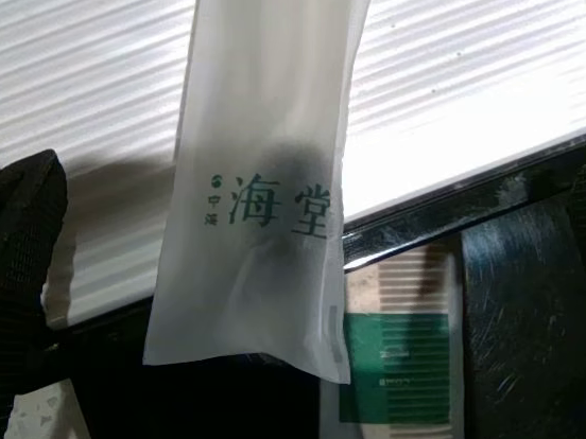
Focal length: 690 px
### If I'm looking through this camera, how far away is the point at (403, 194)?
A. 2.5in
B. 3.7in
C. 8.3in
D. 5.6in
D.

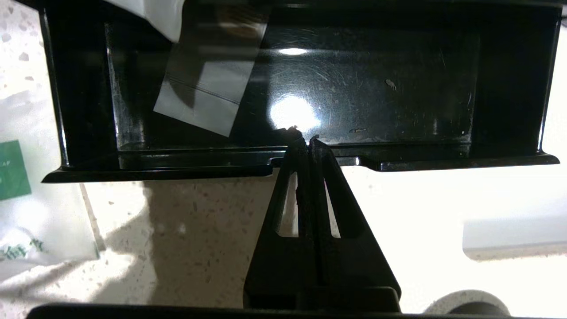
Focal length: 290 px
### If I'm looking through this camera, how far away is the point at (307, 100)?
A. 3.1in
B. 1.6in
C. 6.0in
C.

